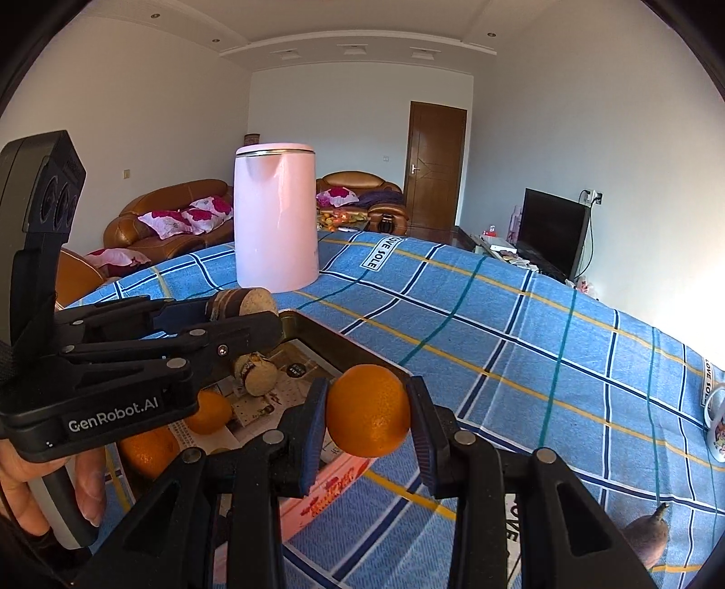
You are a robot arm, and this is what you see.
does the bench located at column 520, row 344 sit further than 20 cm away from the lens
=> Yes.
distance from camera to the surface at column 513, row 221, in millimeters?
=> About 2056 mm.
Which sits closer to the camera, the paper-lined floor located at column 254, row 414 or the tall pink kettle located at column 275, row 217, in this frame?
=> The paper-lined floor is nearer the lens.
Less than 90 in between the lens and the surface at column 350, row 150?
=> No.
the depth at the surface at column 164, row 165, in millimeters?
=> Depth: 2182 mm.
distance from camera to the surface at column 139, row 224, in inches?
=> 65.1 in from the camera.
